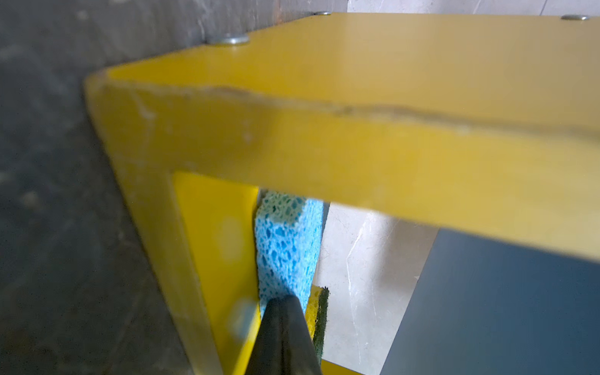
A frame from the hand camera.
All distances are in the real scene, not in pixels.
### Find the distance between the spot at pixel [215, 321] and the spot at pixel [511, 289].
About 6.1 inches, straight-line.

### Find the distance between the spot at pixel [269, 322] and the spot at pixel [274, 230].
About 1.0 inches, straight-line.

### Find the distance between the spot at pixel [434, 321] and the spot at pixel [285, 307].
About 8.3 inches, straight-line.

